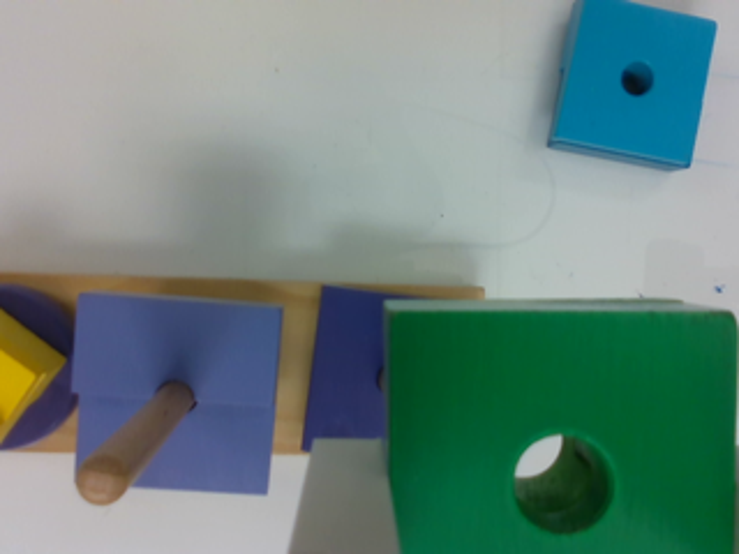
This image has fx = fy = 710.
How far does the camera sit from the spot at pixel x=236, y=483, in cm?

29.0

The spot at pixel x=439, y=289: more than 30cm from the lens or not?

yes

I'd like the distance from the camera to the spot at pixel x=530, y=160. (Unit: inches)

14.6

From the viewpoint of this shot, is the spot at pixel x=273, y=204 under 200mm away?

no

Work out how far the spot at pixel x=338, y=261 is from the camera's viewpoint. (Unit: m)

0.368

